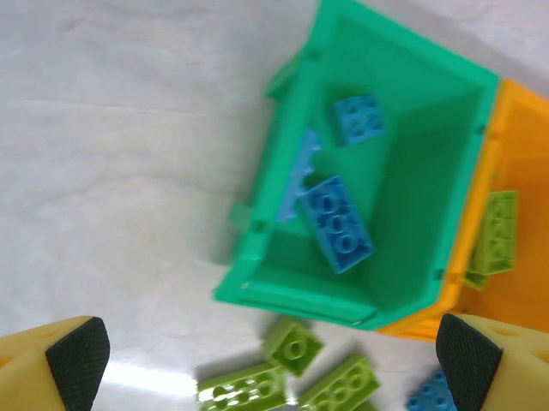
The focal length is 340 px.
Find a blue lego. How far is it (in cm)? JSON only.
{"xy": [346, 243], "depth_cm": 24.3}
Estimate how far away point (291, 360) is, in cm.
24.1
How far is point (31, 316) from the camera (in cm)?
21.2
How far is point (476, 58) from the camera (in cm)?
28.6
